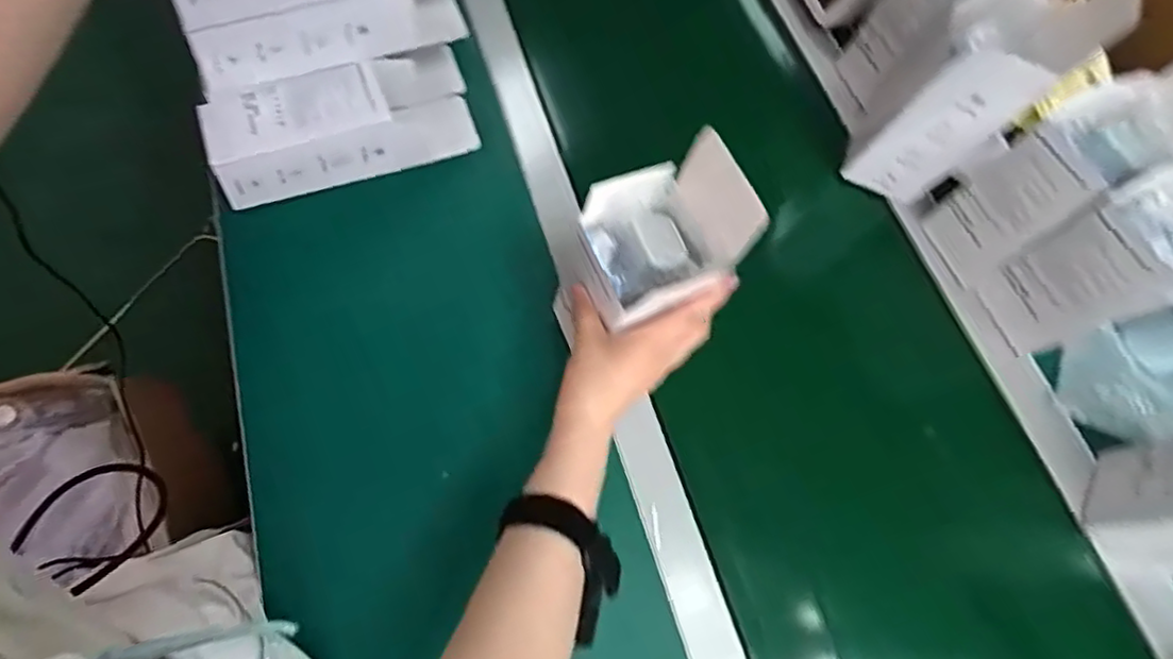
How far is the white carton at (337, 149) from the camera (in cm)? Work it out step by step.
Edges: (205, 151), (465, 86)
Actual span ≈ 25.8 cm
Span in the image = √((465 − 205)² + (151 − 86)²) = 268 px
Focal length ≈ 670 px
Distance = focal length × actual span ÷ span in the image = 670 × 25.8 ÷ 268 = 64.5 cm
